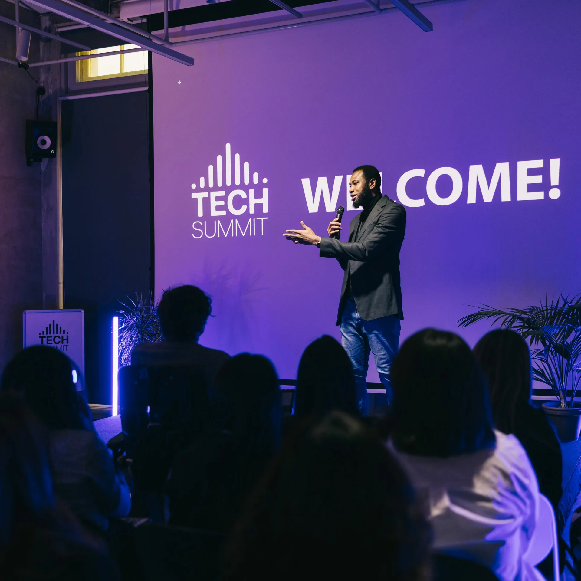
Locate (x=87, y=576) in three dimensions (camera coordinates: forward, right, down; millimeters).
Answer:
(858, -278, 391)

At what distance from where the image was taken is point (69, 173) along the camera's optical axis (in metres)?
6.76

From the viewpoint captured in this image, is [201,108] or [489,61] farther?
[201,108]

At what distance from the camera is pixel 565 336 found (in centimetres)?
422

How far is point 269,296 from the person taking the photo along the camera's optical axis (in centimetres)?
577

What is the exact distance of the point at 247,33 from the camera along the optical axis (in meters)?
5.79

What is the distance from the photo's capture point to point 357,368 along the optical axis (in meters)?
4.12

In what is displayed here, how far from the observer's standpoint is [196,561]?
3.70 feet

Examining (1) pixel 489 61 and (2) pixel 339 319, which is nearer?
(2) pixel 339 319

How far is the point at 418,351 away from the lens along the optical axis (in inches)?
52.5

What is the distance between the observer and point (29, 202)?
6.67 meters

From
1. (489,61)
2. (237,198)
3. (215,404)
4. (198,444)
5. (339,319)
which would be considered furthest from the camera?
(237,198)

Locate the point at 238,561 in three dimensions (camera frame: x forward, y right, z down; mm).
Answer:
(640, -53, 277)

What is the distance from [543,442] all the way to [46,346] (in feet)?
4.91

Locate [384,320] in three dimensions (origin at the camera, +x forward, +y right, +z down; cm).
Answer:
(396, 59, 19)

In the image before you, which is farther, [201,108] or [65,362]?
[201,108]

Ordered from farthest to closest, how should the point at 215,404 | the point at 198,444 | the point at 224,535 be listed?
the point at 215,404, the point at 198,444, the point at 224,535

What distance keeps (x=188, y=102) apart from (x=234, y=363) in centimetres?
487

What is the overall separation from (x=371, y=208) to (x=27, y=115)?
14.2ft

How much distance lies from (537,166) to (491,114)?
0.56m

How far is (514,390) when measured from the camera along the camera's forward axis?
193 centimetres

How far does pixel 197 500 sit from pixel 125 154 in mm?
5579

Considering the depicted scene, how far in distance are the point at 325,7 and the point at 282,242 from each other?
2093 millimetres
